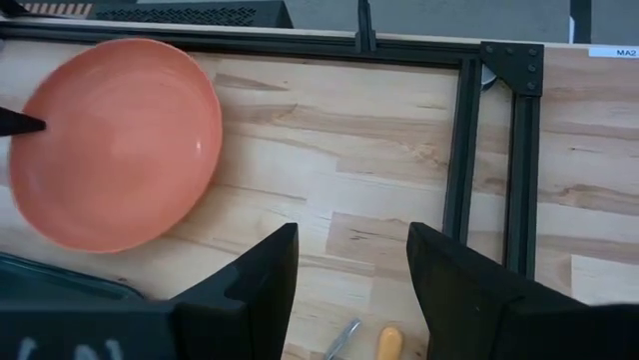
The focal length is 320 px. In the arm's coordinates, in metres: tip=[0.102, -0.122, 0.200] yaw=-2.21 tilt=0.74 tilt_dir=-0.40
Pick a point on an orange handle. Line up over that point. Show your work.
Orange handle: pixel (391, 338)
Going straight down, the gripper lands at: (385, 279)
Gap right in the picture ~ 0.003 m
Gap up in the picture ~ -0.051 m
Picture right, in the arm's axes = (cos(yaw), sin(yaw)) = (cos(-2.21), sin(-2.21)) = (-0.597, -0.803)
Picture up, in the arm's axes = (-sin(yaw), cos(yaw)) = (0.803, -0.597)
Move = gap right * picture right + gap up * picture up = 0.003 * (-0.597, -0.803) + (-0.051) * (0.803, -0.597) = (-0.043, 0.028) m
Goal = tip + move = (0.102, -0.122) + (-0.043, 0.028) = (0.059, -0.094) m
Length of the move = sqrt((-0.043)**2 + 0.028**2) = 0.051 m
Lined up before the move (within 0.02 m)? 0.051 >= 0.02, so no
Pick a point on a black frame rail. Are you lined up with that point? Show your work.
Black frame rail: pixel (513, 60)
Going straight down, the gripper lands at: (385, 279)
Gap right in the picture ~ 0.146 m
Gap up in the picture ~ 0.213 m
Picture right, in the arm's axes = (cos(yaw), sin(yaw)) = (cos(-2.21), sin(-2.21)) = (-0.597, -0.803)
Picture up, in the arm's axes = (-sin(yaw), cos(yaw)) = (0.803, -0.597)
Move = gap right * picture right + gap up * picture up = 0.146 * (-0.597, -0.803) + 0.213 * (0.803, -0.597) = (0.084, -0.244) m
Goal = tip + move = (0.102, -0.122) + (0.084, -0.244) = (0.186, -0.366) m
Length of the move = sqrt(0.084**2 + (-0.244)**2) = 0.258 m
Lined up (within 0.02 m)? 0.258 >= 0.02, so no
